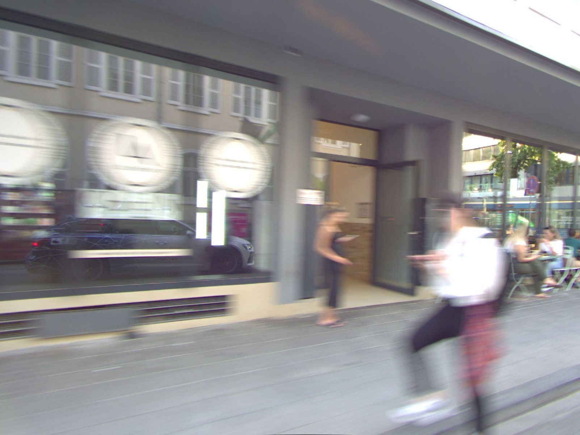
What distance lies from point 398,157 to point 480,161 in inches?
1516

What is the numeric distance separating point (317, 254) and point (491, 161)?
34.4 meters

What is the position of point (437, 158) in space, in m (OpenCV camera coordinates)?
(2.75, -1.06, 6.50)

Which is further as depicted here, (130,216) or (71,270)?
(130,216)

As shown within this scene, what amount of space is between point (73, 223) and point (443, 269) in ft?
12.0

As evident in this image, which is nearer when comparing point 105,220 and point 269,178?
point 105,220

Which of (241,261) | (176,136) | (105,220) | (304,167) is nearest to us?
(105,220)

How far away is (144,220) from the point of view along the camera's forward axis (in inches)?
164

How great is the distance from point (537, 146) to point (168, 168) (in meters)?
7.97

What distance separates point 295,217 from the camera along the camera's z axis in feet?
16.3

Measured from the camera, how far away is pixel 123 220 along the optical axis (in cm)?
401

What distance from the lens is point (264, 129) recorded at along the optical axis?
205 inches

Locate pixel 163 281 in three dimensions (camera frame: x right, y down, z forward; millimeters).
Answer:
(-3569, 1743, 10322)

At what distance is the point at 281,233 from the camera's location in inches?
190

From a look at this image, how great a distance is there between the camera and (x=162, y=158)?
416cm

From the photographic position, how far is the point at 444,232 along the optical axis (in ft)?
7.32

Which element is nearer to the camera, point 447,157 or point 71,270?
point 71,270

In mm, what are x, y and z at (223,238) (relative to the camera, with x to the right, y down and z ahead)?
(-1363, 416, 7421)

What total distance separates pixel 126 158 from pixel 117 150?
116 millimetres

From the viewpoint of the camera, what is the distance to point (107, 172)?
395 centimetres

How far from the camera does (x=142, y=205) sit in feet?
13.6

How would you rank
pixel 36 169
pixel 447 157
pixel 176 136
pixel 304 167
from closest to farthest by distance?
pixel 36 169 < pixel 304 167 < pixel 447 157 < pixel 176 136

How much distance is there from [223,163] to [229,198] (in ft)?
1.38
